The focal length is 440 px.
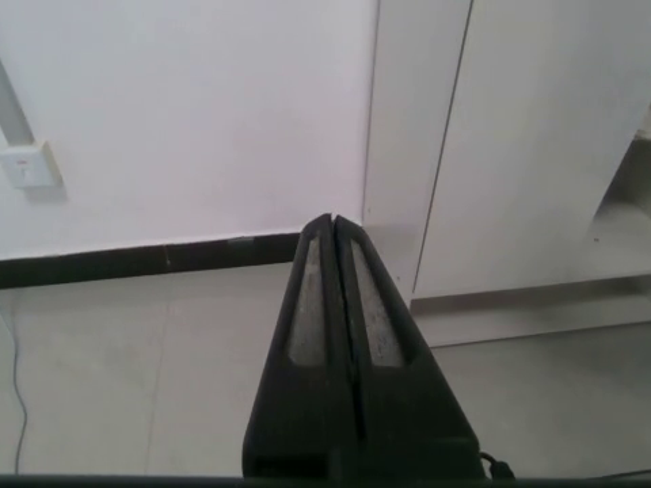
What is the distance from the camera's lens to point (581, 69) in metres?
0.55

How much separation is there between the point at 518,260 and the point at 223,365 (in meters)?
0.56

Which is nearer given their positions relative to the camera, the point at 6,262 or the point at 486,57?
the point at 486,57

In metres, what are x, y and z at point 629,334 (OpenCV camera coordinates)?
(0.618, 0.184, 0.936)

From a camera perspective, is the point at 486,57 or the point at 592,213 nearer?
the point at 486,57

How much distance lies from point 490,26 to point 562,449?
26.42 inches

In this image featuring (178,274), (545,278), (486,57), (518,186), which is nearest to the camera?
(486,57)

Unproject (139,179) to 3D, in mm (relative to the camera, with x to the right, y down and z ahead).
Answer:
(-369, -128, 855)

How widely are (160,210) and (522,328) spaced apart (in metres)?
0.77

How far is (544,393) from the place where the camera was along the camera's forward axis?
82.9cm

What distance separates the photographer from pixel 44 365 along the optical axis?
81.6 centimetres

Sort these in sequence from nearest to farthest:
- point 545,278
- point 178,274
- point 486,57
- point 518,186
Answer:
point 486,57, point 518,186, point 545,278, point 178,274

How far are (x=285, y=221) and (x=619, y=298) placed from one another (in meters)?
0.72

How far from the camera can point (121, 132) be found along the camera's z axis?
2.595ft

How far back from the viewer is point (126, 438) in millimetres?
727

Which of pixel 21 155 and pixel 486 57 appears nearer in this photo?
pixel 486 57

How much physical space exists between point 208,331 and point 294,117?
0.46 metres

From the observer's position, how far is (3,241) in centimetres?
87.7

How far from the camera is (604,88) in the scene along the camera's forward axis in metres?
0.58

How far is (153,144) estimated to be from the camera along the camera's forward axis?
817 millimetres

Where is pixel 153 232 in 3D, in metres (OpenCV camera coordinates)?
(-0.370, -0.025, 0.934)

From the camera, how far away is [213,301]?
3.107 ft

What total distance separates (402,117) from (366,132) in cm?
20.2
